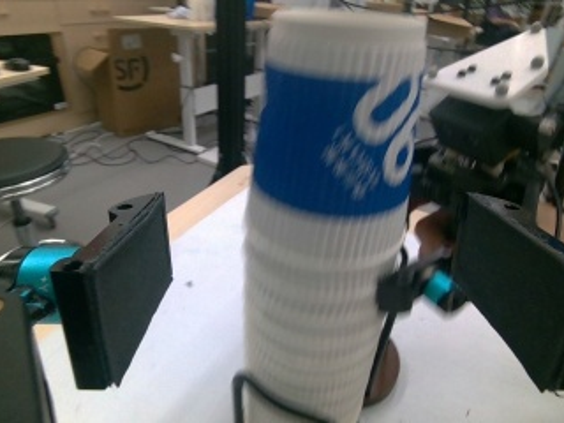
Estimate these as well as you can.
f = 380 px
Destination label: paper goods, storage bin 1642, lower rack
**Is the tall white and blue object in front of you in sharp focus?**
No, it's somewhat blurry

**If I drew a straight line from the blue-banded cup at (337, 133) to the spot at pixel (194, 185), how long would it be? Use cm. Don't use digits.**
one hundred ninety-five centimetres

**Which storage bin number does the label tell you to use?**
Bin 1642

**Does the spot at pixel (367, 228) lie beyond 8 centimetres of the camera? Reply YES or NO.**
YES

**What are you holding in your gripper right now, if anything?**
Nothing, the gripper is open

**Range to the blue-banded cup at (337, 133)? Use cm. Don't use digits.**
thirteen centimetres

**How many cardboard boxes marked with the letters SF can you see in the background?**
There is one box marked SF.

